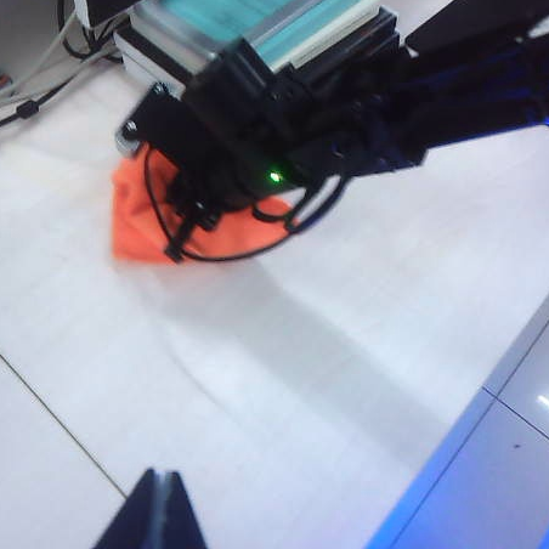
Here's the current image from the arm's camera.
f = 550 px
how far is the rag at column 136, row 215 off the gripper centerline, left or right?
6.7 centimeters left
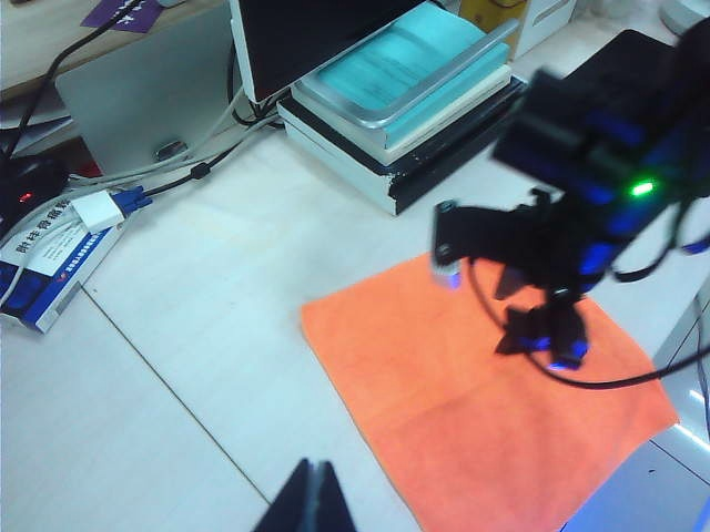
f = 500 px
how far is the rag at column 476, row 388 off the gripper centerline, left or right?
11.8 centimeters right
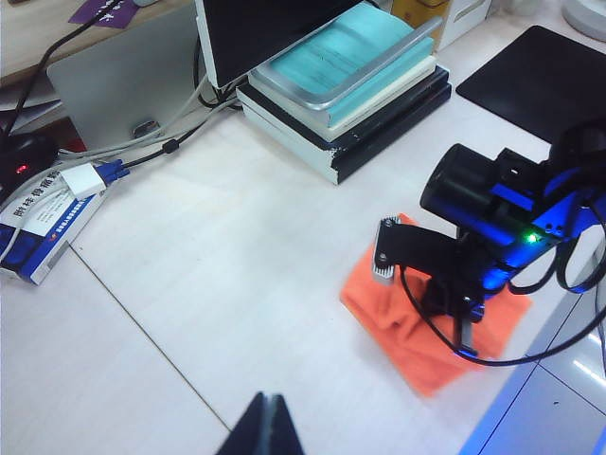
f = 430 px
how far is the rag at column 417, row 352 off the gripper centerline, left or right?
12.5 centimeters right
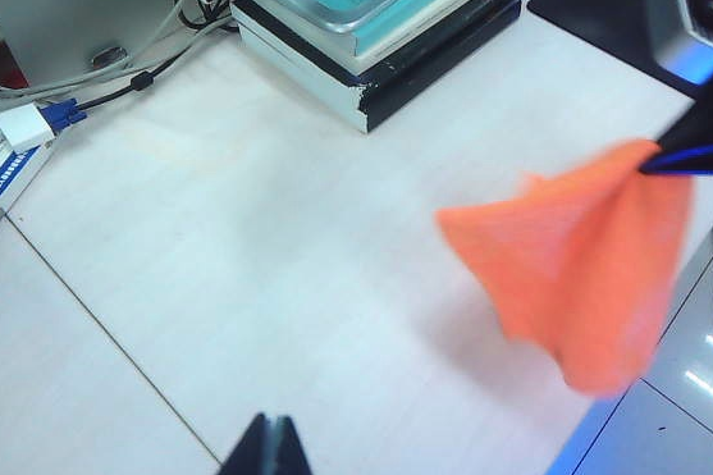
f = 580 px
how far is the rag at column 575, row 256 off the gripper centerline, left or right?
16.7 centimeters right
